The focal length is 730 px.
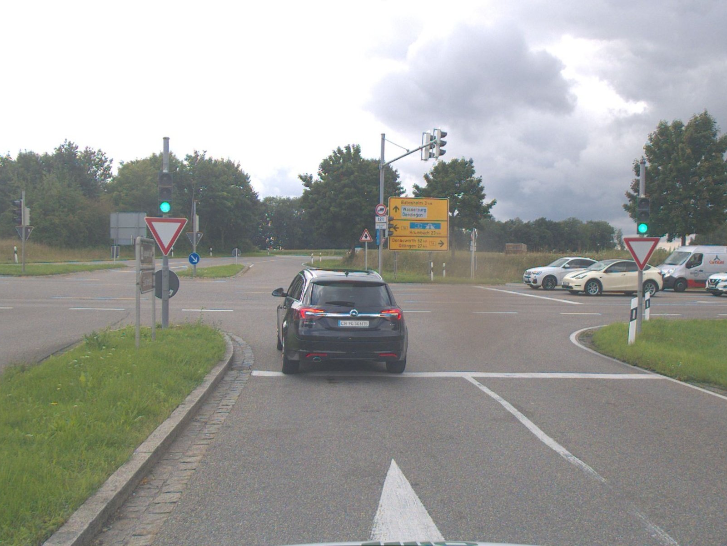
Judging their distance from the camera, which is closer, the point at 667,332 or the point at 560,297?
the point at 667,332

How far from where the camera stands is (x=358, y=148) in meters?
71.1

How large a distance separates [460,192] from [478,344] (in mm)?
42079

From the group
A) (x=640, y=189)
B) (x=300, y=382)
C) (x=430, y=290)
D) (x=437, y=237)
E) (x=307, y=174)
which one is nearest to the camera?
(x=300, y=382)

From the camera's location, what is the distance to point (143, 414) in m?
6.73

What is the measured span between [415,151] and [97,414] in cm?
2844

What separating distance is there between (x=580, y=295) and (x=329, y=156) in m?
42.9

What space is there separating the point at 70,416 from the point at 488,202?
53.9 m

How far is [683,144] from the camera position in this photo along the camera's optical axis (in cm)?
4927

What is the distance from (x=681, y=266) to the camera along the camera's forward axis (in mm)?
38619

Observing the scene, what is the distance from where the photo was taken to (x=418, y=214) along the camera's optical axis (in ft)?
133

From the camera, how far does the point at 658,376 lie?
436 inches

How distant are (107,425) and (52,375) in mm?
2414

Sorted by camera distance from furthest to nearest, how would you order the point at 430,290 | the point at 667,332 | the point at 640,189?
1. the point at 640,189
2. the point at 430,290
3. the point at 667,332

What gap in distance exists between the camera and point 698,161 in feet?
165

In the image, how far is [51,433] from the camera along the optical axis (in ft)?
19.6

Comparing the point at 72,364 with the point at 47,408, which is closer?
the point at 47,408

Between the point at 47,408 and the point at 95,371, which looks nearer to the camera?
the point at 47,408

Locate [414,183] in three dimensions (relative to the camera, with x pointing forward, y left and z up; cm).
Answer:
(5755, -403, 671)

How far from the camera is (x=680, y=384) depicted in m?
10.1

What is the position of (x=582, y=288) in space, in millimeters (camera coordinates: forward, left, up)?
(33016, -9929, -652)

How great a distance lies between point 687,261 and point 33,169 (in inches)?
2576

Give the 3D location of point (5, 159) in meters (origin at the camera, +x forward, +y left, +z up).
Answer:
(77.33, 37.26, 11.23)
